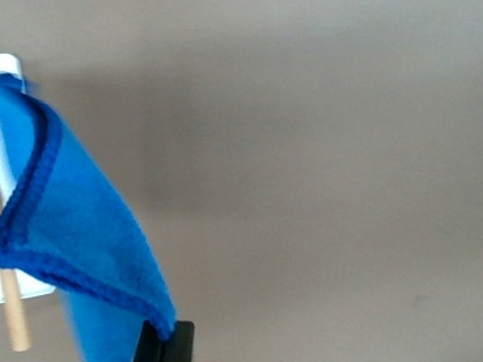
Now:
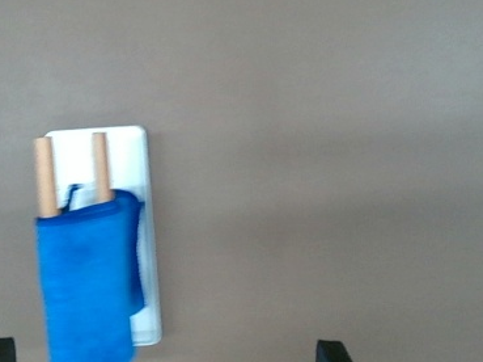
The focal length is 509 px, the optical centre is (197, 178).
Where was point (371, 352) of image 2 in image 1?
[269, 268]
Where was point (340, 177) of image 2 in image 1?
[234, 100]
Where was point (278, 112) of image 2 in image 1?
[167, 32]
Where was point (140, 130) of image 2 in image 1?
[13, 59]
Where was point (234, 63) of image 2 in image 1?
out of view
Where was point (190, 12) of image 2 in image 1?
out of view
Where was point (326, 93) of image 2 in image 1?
[216, 11]
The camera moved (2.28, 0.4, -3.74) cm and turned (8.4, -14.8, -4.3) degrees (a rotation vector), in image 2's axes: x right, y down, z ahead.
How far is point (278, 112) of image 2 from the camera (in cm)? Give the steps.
In image 1: (167, 32)
Lens distortion: small
Without the rotation = (167, 32) rotated by (-8.4, 14.8, 4.3) degrees = (307, 111)
Disparity in x = 307 - 278 = 29 px
Pixels from centre = 307 - 197 = 110 px
Depth = (focal length * move right - pixels from centre * move ahead) / disparity = (509 * 2.28 - 110 * (-3.74)) / 29 = (1160.52 - (-411.4)) / 29 = 1571.92 / 29 = 54.2 cm
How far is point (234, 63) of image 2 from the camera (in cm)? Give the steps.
In image 1: out of view, so can't triangulate
Depth by eye: about 53.4 cm
